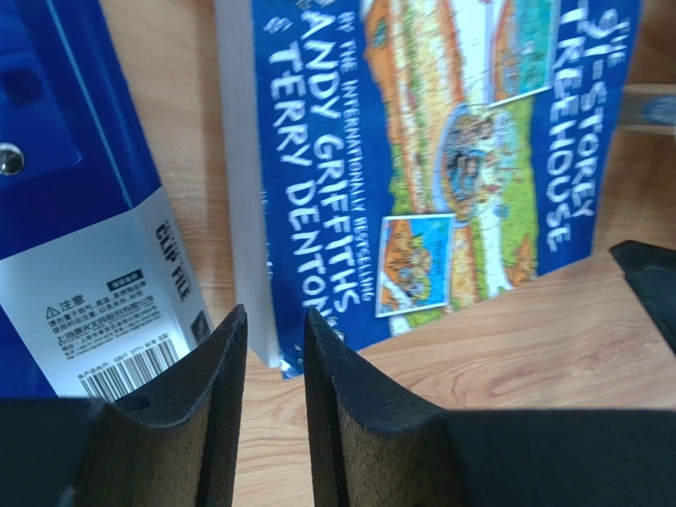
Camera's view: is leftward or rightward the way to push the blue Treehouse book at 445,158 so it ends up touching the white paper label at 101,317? leftward
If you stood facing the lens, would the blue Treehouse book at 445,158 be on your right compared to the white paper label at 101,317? no
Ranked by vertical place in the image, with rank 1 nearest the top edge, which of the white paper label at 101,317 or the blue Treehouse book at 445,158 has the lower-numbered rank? the blue Treehouse book
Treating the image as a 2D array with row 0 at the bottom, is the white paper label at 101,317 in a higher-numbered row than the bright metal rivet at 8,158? no
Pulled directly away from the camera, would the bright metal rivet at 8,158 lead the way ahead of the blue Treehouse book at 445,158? no
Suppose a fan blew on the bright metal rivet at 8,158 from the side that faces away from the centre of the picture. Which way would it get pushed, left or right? right
